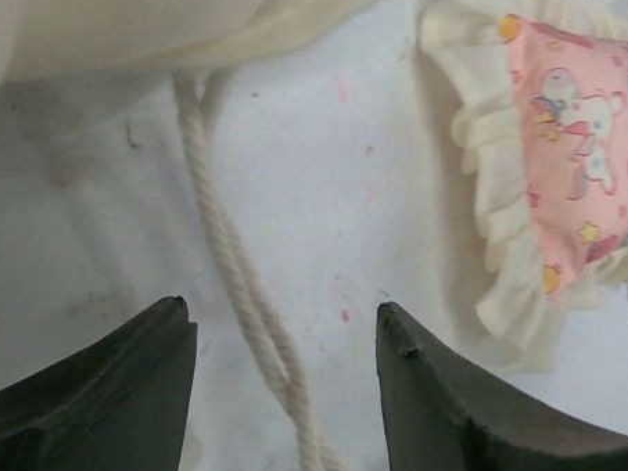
(1) Check whether the distance from the camera to the spot at <264, 430> exceeds 30 cm.
Solution: no
(2) Length of the straight line joining the spot at <491, 399> and the spot at <343, 298> (centimetres)?
Solution: About 17.8 cm.
(3) How far back from the lens is the spot at <553, 87> (centimetres)?
Solution: Approximately 28.4 cm.
(4) Is the spot at <124, 263> less than 30 cm from the camera?
Solution: yes
(5) From where this photo was taken, how far away is the spot at <343, 298> (centimetres)?
Solution: 26.2 cm, roughly.
(6) What's the distance to the spot at <20, 122> from the camera position (centimetres)?
Solution: Around 17.9 cm.
(7) Find the depth of the spot at <491, 399>. Measure in centimetres.
Solution: Roughly 8.5 cm.
(8) How far does the spot at <279, 449> lie from the point of view of this shot (centimetres)?
Solution: The camera is 24.0 cm from the spot at <279, 449>.
